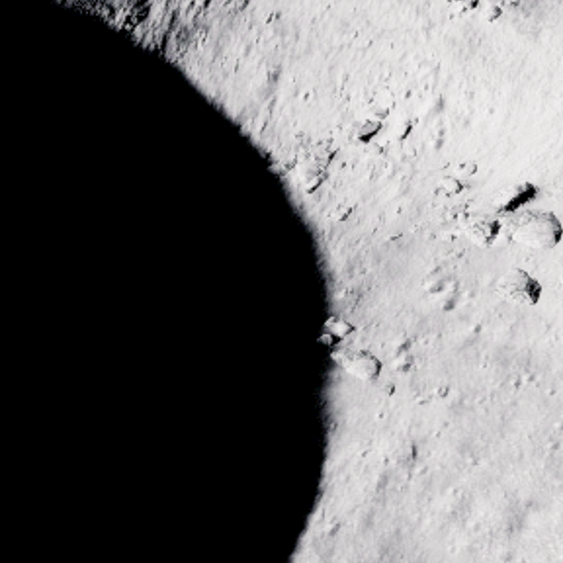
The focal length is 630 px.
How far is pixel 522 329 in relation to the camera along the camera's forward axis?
59.9ft

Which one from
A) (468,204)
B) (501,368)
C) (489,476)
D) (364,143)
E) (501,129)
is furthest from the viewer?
(364,143)

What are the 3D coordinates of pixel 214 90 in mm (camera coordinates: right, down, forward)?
(-3913, -11186, 36120)

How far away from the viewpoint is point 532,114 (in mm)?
27056

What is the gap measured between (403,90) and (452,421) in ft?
65.7

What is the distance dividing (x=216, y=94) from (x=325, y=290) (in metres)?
17.6

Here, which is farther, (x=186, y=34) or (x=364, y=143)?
(x=186, y=34)

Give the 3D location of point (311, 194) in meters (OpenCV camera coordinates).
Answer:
(1.41, -4.09, 29.05)

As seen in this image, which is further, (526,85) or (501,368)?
(526,85)

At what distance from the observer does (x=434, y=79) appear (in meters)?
30.8

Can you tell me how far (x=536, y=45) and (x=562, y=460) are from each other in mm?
22655

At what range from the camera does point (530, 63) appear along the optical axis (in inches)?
1149

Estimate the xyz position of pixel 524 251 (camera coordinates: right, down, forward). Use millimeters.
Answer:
(8134, -1062, 21366)

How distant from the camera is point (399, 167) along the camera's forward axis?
28137mm

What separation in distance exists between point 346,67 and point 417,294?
56.8 ft

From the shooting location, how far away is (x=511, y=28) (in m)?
31.1

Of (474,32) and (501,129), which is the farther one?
(474,32)

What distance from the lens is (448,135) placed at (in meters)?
28.2

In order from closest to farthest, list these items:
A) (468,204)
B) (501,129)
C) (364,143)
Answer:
(468,204)
(501,129)
(364,143)

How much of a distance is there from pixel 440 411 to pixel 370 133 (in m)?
17.2

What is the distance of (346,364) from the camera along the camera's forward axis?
19226 millimetres

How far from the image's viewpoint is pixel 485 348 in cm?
1802

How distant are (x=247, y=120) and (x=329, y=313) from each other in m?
16.1
